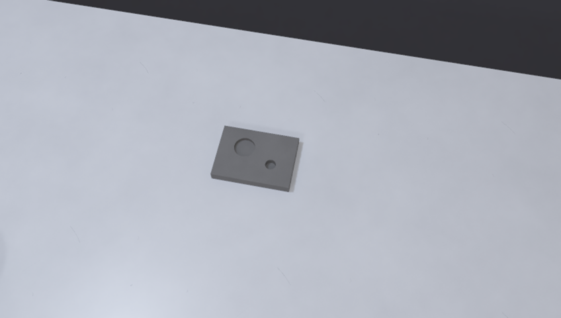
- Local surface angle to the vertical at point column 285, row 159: 90°
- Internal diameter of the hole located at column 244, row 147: 19 millimeters
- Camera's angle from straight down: 28°
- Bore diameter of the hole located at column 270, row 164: 10 millimeters
